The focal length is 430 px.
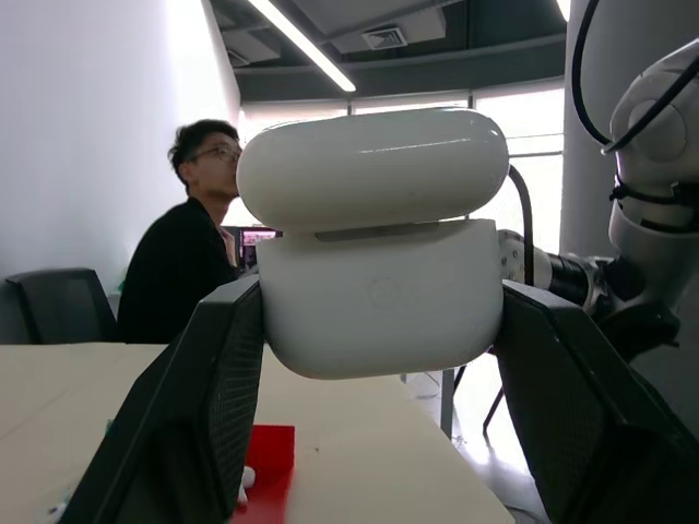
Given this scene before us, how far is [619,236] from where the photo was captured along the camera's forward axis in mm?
341

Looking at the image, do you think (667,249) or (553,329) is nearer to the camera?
(553,329)

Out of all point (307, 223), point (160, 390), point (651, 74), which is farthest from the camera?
point (651, 74)

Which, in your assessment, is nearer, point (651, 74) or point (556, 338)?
point (556, 338)

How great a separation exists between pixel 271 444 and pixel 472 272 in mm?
301

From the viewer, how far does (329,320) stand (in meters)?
0.088

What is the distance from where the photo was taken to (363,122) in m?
0.080

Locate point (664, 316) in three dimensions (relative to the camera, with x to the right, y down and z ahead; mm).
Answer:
(240, 39, 324)

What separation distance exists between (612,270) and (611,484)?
34.0 cm

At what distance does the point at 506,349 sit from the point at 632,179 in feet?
0.932

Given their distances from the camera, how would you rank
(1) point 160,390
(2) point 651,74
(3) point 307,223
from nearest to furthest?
(1) point 160,390, (3) point 307,223, (2) point 651,74

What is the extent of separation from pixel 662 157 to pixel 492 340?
26.5cm

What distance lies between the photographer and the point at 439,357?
0.088 metres

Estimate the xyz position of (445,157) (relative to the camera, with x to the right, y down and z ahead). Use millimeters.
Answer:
(17, -19, 78)

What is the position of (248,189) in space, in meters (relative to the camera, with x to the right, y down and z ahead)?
(-0.019, -0.014, 0.082)

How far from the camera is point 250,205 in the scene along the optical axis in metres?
0.084

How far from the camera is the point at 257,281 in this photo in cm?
9.5

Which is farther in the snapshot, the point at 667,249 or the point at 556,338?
the point at 667,249

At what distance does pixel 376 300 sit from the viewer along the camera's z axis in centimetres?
8.8

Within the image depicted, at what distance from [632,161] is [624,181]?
2.2 centimetres

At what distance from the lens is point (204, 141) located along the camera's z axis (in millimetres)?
1004

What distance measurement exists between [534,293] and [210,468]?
69 mm

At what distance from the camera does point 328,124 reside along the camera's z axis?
81 mm
